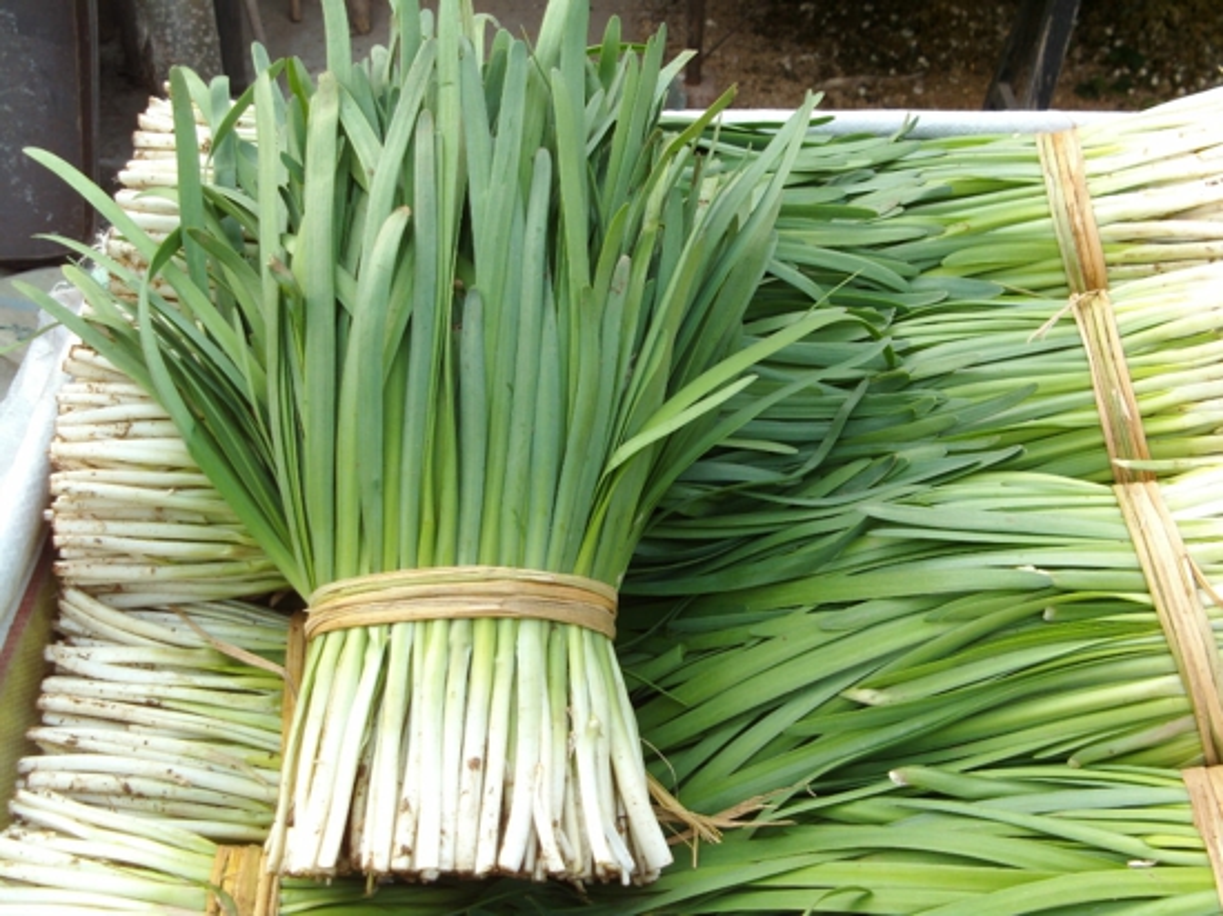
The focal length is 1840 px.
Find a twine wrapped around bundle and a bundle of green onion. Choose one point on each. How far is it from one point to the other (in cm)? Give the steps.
Twine wrapped around bundle: pixel (461, 599), depth ~ 63.5 cm
Bundle of green onion: pixel (141, 501), depth ~ 71.8 cm
Offset in the image plane ~ 13.5 cm
Depth offset = 71.8 - 63.5 = 8.3 cm
Straight-line distance = sqrt(offset in the image plane**2 + depth offset**2) = sqrt(13.5**2 + 8.3**2) = 15.8 cm
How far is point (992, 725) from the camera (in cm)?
68.2
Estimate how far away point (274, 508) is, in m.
0.688
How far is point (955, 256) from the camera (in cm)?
79.4
